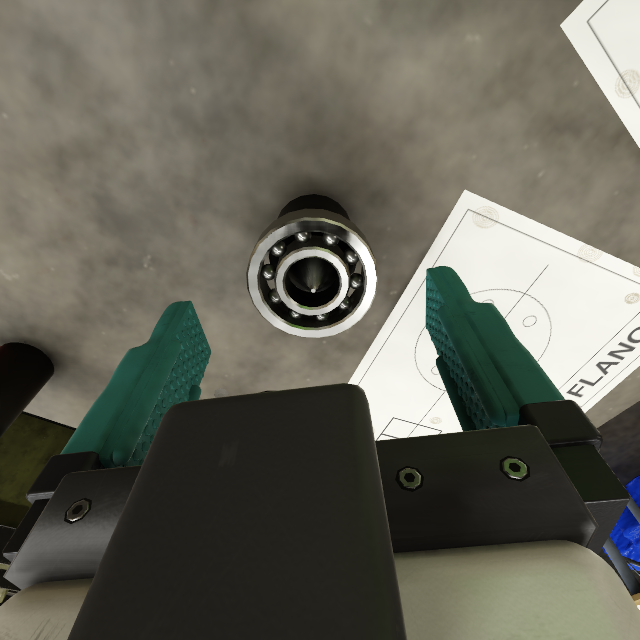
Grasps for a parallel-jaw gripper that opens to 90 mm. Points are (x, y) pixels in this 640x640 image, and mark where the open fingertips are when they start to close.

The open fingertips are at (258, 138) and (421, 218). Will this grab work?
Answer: No

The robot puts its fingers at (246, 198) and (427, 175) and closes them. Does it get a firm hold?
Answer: No

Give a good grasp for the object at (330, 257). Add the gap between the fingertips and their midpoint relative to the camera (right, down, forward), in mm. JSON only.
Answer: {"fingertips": [[233, 258], [391, 260]], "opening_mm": 83, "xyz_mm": [-4, -32, 197]}

